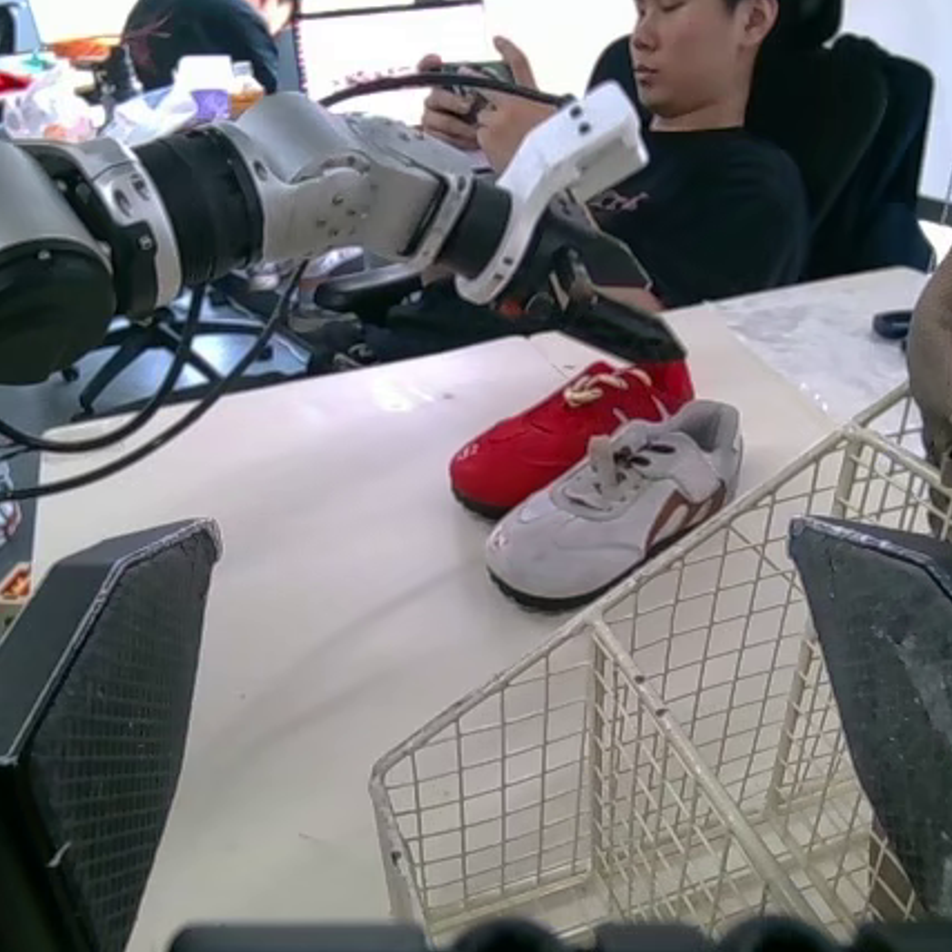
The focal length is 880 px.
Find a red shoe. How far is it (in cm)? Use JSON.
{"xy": [533, 447], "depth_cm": 50.9}
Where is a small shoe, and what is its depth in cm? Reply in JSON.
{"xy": [652, 480], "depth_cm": 45.2}
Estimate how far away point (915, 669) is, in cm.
7.5
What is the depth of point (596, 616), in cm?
22.4
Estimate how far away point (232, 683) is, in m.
0.42
